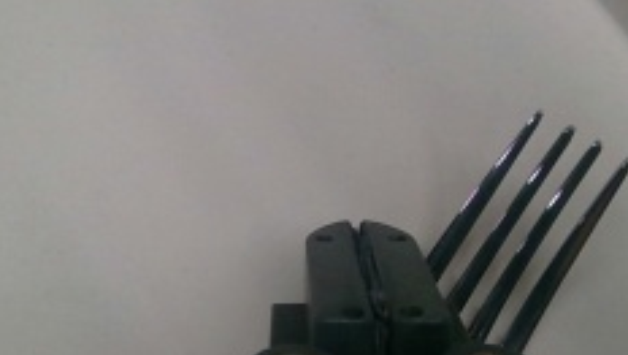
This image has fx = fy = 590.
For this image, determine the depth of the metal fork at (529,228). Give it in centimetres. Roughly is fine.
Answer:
Approximately 12 centimetres
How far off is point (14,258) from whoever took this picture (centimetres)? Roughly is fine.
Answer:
Approximately 12 centimetres
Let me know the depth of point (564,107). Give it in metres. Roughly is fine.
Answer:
Approximately 0.12 metres
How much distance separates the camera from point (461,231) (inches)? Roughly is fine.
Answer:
Approximately 5 inches
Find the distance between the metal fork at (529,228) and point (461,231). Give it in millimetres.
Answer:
Approximately 14 millimetres
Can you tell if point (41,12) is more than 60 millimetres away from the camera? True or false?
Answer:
True
